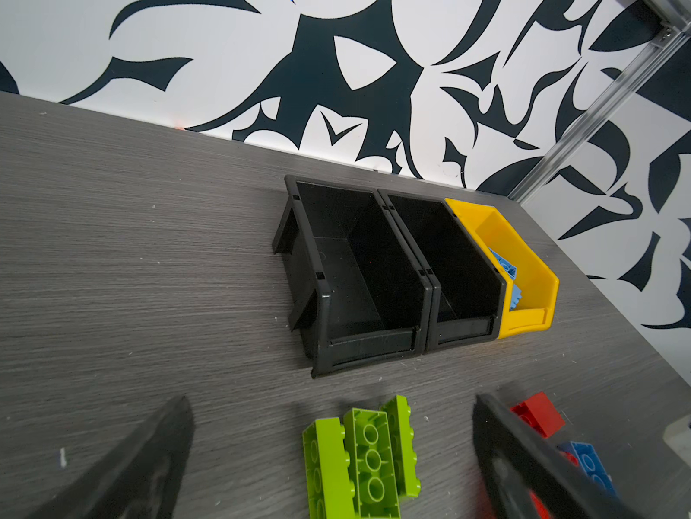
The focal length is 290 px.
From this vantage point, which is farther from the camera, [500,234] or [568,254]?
[568,254]

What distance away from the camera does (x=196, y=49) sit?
38.4cm

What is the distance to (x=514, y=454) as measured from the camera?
79mm

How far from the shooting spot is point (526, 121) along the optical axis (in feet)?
2.364

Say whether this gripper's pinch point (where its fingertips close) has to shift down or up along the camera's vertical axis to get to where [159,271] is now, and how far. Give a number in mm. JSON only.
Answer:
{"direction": "up", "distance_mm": 37}

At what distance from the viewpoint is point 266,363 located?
25.2 centimetres

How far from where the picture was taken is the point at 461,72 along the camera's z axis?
566mm

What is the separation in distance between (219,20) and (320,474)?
19.51 inches

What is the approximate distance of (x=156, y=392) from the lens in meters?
0.203

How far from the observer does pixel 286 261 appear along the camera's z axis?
0.324m

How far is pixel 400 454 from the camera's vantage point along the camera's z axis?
22.8 cm

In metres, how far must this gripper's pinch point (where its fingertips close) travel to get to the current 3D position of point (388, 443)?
0.164

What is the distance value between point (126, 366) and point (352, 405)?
7.22 inches

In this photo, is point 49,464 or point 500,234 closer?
point 49,464

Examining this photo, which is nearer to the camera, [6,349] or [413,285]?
[6,349]

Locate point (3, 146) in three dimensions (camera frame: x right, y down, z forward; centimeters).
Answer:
(-34.7, -10.6, 26.6)

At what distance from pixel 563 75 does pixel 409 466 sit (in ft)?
2.665

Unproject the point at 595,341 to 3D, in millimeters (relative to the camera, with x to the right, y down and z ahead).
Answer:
(420, 129, 524)

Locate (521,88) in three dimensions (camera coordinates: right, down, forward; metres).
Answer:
(0.379, -0.348, 0.647)

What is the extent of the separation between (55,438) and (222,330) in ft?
0.381

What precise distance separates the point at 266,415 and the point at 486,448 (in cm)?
18.1

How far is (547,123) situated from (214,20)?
786 millimetres

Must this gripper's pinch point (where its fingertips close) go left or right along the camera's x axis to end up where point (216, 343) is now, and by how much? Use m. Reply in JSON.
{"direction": "left", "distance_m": 0.104}

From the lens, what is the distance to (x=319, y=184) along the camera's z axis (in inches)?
12.39

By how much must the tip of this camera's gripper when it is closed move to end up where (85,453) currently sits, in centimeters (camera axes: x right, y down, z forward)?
(-15.2, 6.3, 7.3)

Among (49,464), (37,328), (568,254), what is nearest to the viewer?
(49,464)

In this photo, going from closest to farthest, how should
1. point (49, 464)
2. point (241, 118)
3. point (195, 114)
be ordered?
point (49, 464) < point (195, 114) < point (241, 118)
